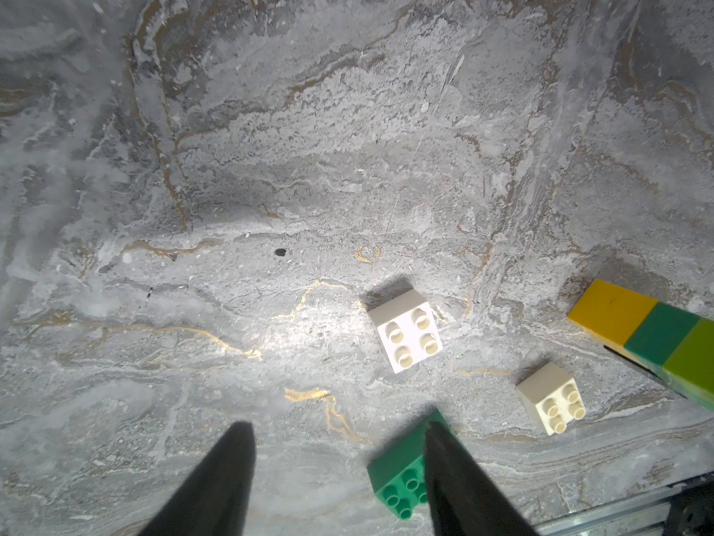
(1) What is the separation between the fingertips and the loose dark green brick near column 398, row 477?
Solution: About 13.9 centimetres
